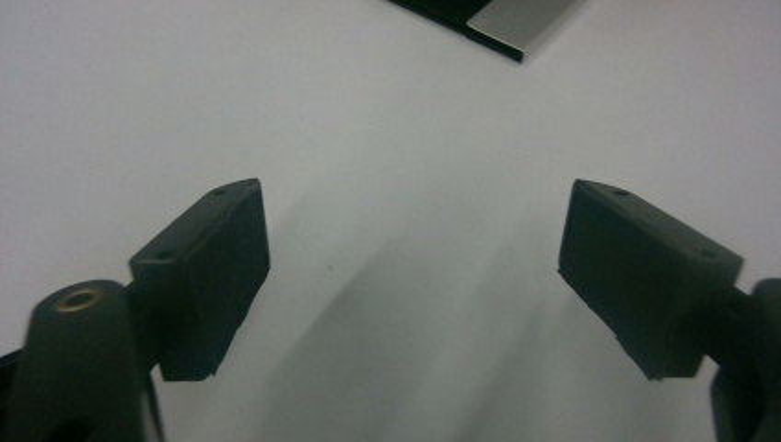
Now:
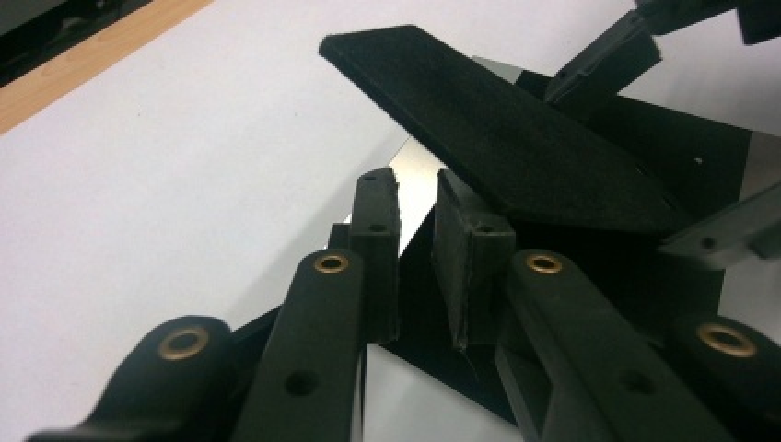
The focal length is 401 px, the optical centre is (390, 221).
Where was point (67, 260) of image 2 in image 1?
out of view
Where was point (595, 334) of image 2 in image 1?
on the gripper
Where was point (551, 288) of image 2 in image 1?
on the gripper
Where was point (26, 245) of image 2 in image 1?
out of view
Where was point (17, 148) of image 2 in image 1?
out of view
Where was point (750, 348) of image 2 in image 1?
on the gripper
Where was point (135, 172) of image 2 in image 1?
out of view
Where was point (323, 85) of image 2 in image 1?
out of view
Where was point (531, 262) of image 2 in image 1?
on the gripper
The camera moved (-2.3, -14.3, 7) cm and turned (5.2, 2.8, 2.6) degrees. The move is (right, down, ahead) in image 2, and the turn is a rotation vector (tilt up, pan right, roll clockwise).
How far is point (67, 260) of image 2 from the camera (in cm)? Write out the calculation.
Match in image 1: out of view, so can't triangulate
Depth by eye ~ 17.1 cm
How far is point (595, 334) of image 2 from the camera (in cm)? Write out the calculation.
Match in image 1: it moves with the camera, so can't triangulate
Depth by eye ~ 5.8 cm
